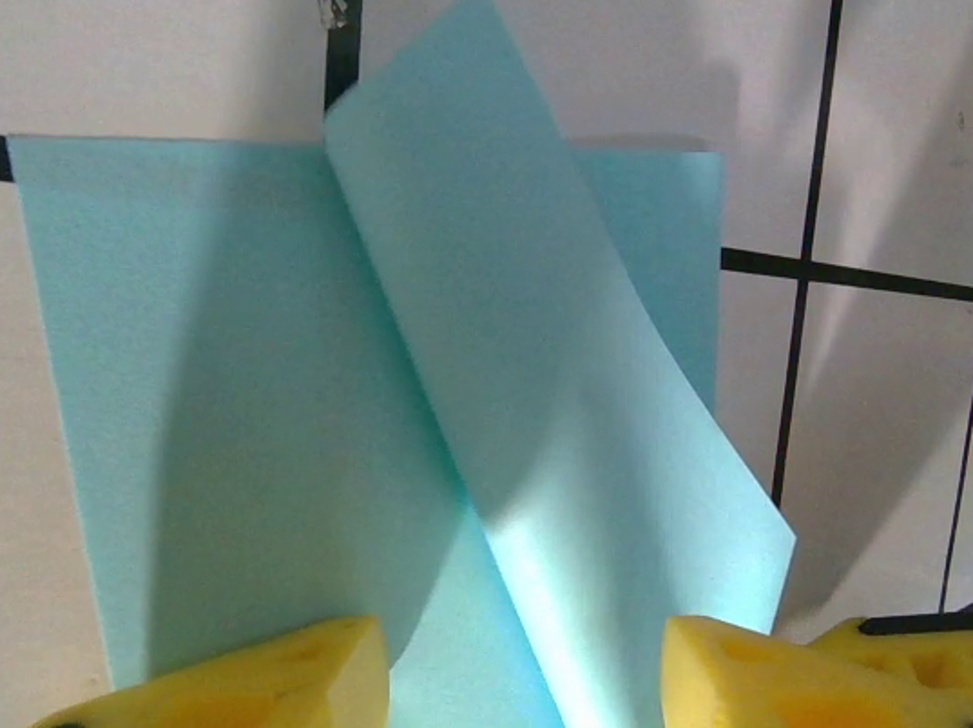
<question>how much do i slide the jaws over and up or down so they're lined up on the paper at x=385, y=402
Answer in inches. Leave out the unit. Positive means right and down.</question>
<answer>(-0.7, -1.2)</answer>
<question>find the forward offset of the paper at x=385, y=402 from the fingertips along the tool axis
Answer in inches. Leave out the unit.</question>
<answer>0.4</answer>
